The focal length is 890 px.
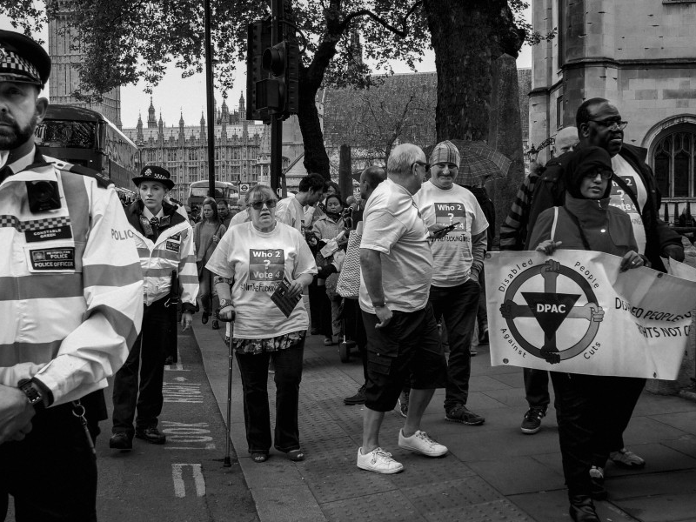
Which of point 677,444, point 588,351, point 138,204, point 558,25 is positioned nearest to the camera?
point 588,351

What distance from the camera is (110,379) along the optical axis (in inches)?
109

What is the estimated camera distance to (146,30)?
24032 mm

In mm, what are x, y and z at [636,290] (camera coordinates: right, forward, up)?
(1406, 4385, -142)

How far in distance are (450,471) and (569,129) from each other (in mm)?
2742

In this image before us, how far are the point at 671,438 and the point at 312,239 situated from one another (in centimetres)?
589

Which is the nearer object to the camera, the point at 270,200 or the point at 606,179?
the point at 606,179

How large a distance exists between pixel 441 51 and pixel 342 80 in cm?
1587

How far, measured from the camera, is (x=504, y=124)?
11.7m

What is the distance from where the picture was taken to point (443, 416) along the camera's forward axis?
6679 mm

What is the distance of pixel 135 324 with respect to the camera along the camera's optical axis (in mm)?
2509

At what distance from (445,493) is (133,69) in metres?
22.1

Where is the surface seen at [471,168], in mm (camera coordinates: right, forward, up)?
(1270, 9215, 957)

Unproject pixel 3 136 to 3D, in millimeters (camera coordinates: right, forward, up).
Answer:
(-988, 2509, 359)

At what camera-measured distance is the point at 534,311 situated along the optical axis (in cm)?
455

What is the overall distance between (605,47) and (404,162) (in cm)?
2439

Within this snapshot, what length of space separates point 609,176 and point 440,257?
85.0 inches

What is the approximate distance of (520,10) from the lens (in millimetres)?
23152

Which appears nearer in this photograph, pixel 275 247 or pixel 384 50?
pixel 275 247

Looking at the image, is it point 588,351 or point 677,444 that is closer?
point 588,351

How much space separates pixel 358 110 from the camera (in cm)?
6258

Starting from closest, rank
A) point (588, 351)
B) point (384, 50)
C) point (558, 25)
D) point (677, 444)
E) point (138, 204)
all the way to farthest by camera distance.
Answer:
point (588, 351) → point (677, 444) → point (138, 204) → point (384, 50) → point (558, 25)

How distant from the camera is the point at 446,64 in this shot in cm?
1114
